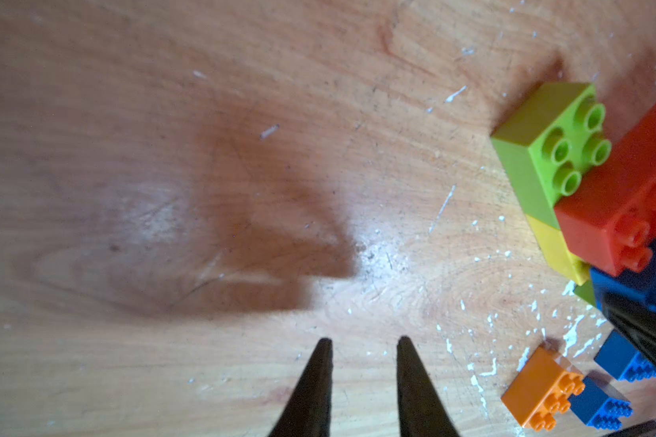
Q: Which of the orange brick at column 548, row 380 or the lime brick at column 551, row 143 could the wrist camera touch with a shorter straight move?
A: the lime brick
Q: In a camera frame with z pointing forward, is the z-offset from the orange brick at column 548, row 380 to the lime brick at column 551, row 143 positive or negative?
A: negative
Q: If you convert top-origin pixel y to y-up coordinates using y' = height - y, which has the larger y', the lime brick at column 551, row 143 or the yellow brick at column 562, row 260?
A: the lime brick
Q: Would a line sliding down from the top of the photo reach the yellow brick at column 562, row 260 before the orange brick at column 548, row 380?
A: yes
